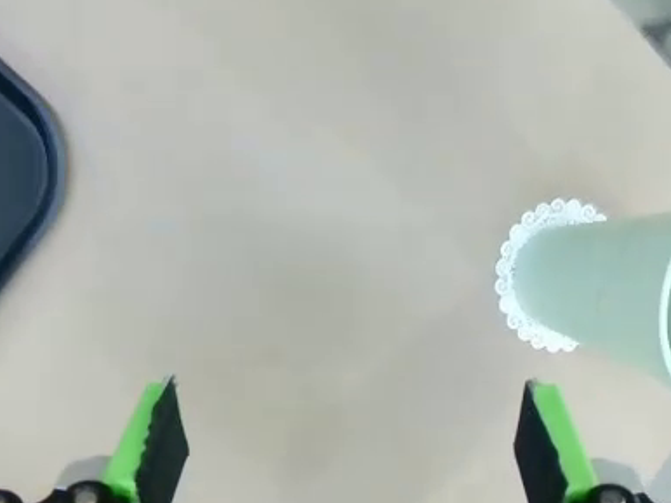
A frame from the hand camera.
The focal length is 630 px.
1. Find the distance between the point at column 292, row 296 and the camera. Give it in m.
Estimated at 0.358 m.
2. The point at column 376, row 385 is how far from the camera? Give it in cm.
36.9 cm.
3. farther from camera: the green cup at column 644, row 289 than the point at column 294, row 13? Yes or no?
no
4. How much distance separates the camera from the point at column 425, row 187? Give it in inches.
Somewhere near 14.4 in.
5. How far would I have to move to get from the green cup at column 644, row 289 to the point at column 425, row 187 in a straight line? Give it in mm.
roughly 159 mm
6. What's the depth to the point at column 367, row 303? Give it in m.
Roughly 0.365 m from the viewpoint.
